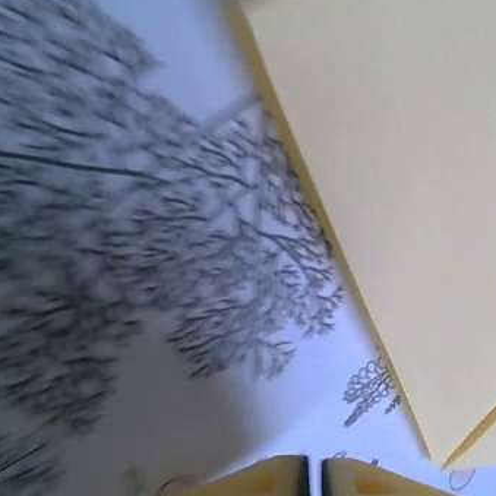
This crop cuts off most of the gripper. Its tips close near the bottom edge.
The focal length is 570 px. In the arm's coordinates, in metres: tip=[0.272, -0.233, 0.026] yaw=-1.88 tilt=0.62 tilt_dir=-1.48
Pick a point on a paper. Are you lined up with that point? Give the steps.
Paper: pixel (457, 75)
Going straight down, the gripper lands at: (275, 449)
Gap right in the image ≈ 0.038 m
Gap up in the image ≈ 0.067 m
Image right, in the arm's axes = (cos(yaw), sin(yaw)) = (cos(-1.88), sin(-1.88)) = (-0.304, -0.953)
Image up, in the arm's axes = (-sin(yaw), cos(yaw)) = (0.953, -0.304)
Move = gap right * image right + gap up * image up = 0.038 * (-0.304, -0.953) + 0.067 * (0.953, -0.304) = (0.052, -0.057) m
Goal = tip + move = (0.272, -0.233) + (0.052, -0.057) = (0.324, -0.290) m
Length of the move = sqrt(0.052^2 + (-0.057)^2) = 0.077 m
Lined up (within 0.02 m)? 0.077 >= 0.02, so no
